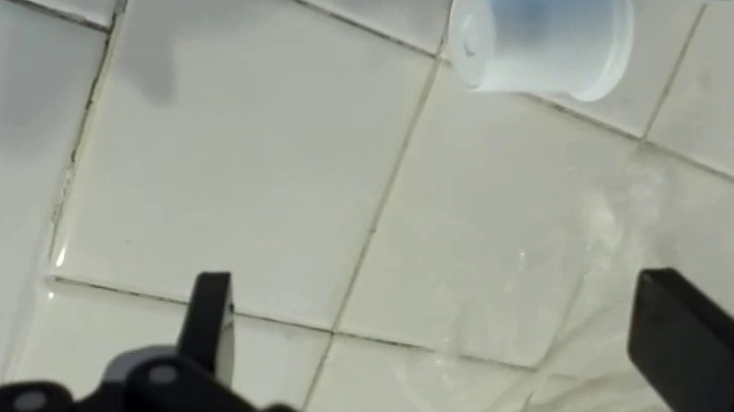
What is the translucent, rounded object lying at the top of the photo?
A small plastic cup
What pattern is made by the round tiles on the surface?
The tiles aren't round; they have straight edges and are laid in a grid.
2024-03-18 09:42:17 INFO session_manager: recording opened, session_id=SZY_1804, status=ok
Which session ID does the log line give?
The session ID in the log line is SZY_1804.
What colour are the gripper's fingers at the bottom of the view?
The gripper's fingers are black.
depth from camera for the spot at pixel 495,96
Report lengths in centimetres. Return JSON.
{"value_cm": 28.9}
